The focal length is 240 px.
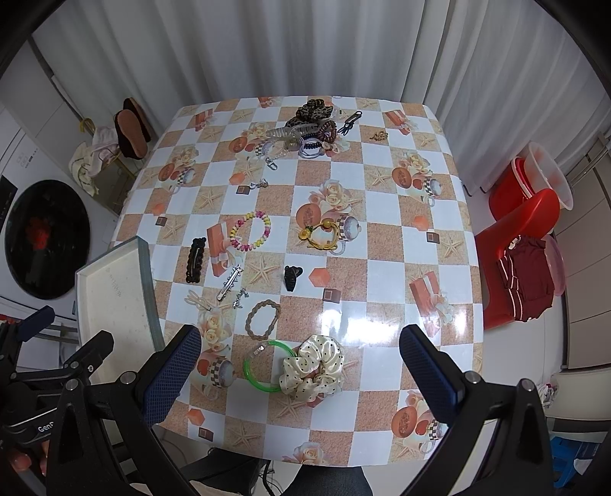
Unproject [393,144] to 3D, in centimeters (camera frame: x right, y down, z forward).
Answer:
(20.3, -24.9, 43.5)

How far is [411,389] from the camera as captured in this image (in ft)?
0.920

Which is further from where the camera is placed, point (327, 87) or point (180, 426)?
point (327, 87)

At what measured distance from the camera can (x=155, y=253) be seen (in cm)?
37.9

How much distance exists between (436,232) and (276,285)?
11.32 inches

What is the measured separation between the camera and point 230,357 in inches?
12.41

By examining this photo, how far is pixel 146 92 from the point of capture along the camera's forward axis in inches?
22.60

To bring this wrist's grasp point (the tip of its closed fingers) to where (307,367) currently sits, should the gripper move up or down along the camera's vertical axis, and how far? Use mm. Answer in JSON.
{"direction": "down", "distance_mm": 97}

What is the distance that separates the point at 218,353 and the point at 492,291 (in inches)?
34.92

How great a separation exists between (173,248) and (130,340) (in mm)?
188

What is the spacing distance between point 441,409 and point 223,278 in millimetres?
343

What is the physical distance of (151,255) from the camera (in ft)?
1.241

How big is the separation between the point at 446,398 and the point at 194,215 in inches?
17.38

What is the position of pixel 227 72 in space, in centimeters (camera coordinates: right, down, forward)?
(-23.8, -61.9, 56.2)

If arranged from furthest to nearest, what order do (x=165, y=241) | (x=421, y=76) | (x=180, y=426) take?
(x=421, y=76)
(x=165, y=241)
(x=180, y=426)

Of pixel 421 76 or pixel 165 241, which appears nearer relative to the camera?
pixel 165 241

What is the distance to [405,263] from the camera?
1.137 ft

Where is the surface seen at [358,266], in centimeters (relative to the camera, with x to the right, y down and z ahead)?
(8.9, 1.0, 35.1)

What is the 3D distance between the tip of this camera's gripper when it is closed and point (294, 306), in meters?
0.209

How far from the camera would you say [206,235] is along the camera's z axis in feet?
1.262

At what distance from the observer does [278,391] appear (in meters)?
0.295

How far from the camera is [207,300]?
0.347 metres

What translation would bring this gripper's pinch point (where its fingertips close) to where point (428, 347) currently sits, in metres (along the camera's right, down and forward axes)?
(0.053, 0.000, -0.046)

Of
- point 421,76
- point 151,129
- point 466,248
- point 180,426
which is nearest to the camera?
point 180,426

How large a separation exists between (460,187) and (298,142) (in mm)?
345

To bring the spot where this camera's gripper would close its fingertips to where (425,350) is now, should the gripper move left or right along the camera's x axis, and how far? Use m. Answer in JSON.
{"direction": "right", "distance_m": 0.051}
